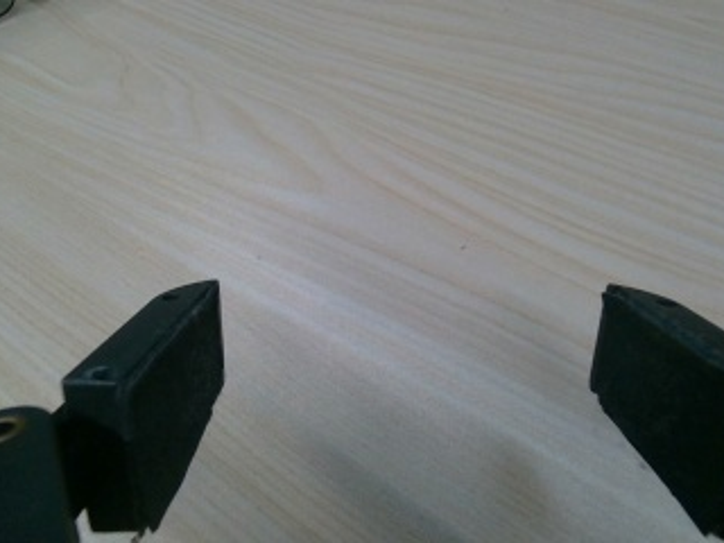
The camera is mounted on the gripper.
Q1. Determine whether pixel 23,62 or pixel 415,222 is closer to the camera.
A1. pixel 415,222

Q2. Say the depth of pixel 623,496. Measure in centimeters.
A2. 11.6

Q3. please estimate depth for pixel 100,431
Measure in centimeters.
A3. 6.1

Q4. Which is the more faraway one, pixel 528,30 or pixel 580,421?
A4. pixel 528,30

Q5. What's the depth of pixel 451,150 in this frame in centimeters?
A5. 18.6

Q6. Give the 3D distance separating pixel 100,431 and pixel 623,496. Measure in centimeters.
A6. 11.5

